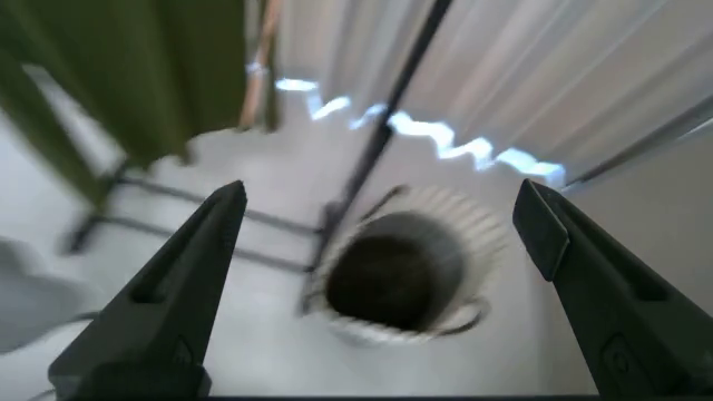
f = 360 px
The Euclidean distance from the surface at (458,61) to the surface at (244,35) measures 88cm.
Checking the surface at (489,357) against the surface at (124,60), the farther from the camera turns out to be the surface at (489,357).
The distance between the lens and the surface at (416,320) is 112cm.
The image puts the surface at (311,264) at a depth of 123cm.
